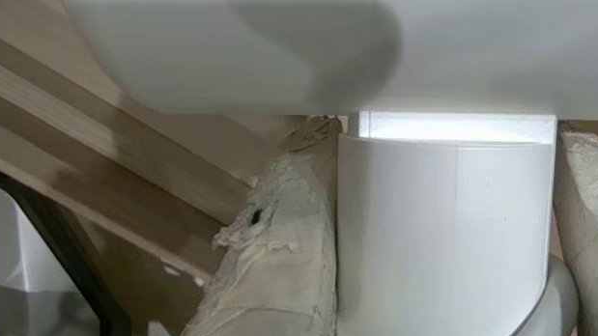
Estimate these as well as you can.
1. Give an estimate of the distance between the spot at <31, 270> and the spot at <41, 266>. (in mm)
About 8 mm apart.
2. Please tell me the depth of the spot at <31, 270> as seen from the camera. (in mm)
Approximately 602 mm.
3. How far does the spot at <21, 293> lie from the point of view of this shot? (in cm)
Around 60.0 cm.
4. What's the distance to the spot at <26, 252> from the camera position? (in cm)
60.0 cm, roughly.
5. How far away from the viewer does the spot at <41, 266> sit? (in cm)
60.7 cm.
